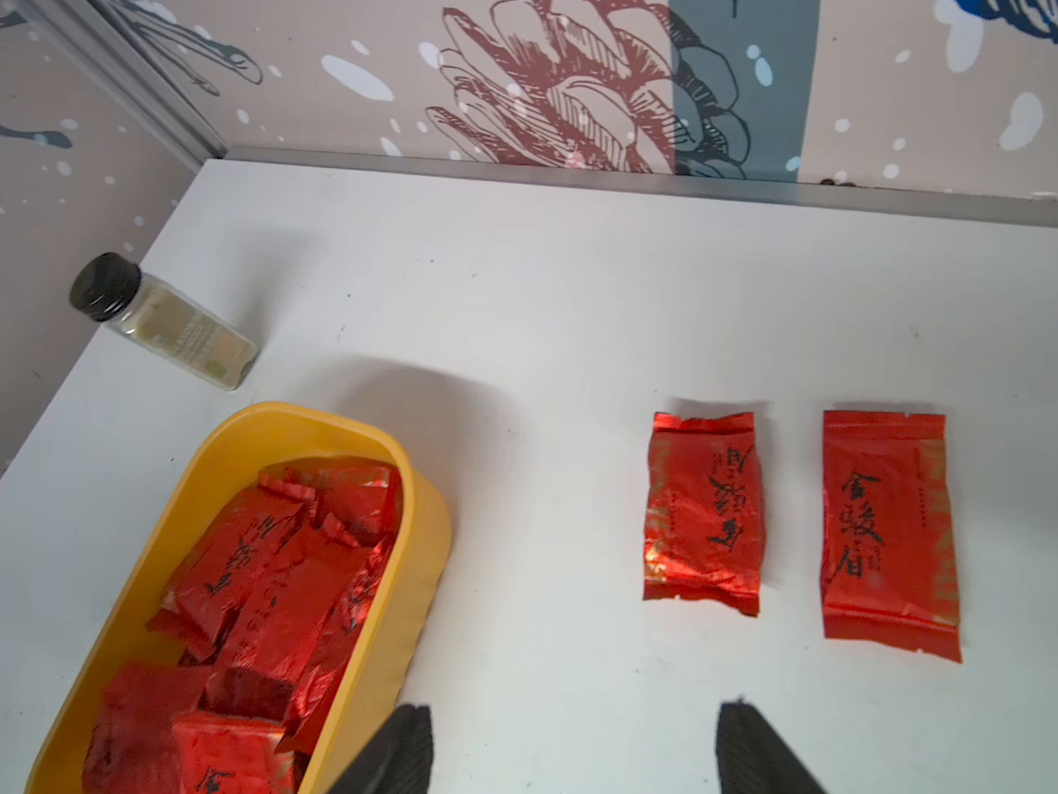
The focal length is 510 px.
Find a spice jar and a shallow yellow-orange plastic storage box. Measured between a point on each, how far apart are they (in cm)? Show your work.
Spice jar: pixel (122, 296), depth: about 32.9 cm
Shallow yellow-orange plastic storage box: pixel (270, 433), depth: about 31.1 cm
Gap in the image plane: about 13.4 cm
Depth gap = 32.9 - 31.1 = 1.8 cm
Total distance = sqrt(gap in the image plane^2 + depth gap^2) = sqrt(13.4^2 + 1.8^2) = 13.5 cm
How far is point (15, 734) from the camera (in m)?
0.355
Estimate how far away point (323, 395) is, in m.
0.382
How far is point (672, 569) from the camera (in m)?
0.249
